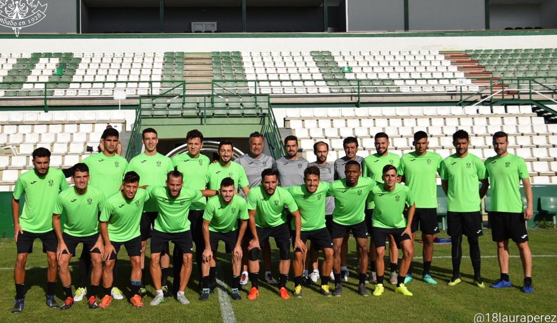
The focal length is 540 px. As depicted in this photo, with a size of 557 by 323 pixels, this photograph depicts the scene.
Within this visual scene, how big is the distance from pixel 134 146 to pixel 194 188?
6.65 m

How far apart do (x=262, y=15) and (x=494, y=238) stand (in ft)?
82.1

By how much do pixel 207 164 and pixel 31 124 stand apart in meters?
10.6

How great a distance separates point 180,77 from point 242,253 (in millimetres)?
15351

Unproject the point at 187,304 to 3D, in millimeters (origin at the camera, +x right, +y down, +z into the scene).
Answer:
(-1060, 1669, 6344)

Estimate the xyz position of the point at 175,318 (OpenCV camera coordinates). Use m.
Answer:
(-1.10, 1.67, 5.77)

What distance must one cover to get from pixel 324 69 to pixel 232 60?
409cm

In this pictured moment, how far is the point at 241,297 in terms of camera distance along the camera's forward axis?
261 inches

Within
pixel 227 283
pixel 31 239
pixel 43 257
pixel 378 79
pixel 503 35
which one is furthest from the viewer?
pixel 503 35

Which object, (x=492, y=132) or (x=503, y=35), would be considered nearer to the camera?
(x=492, y=132)

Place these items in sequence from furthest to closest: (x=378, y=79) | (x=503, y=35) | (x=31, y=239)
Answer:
(x=503, y=35)
(x=378, y=79)
(x=31, y=239)

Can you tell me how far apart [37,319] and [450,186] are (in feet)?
17.4

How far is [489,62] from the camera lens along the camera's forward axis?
23969mm

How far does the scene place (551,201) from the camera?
12.8 metres

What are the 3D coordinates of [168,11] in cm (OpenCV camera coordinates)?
(-604, -821, 2977)

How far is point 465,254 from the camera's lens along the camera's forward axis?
9.30 meters

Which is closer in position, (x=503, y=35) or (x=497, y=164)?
(x=497, y=164)

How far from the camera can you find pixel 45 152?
20.5 feet

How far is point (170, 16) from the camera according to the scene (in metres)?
29.7

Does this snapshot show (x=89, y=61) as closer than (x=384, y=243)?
No

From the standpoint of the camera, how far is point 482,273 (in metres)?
7.80

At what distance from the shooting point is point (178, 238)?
21.6 feet

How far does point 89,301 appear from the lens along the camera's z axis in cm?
623
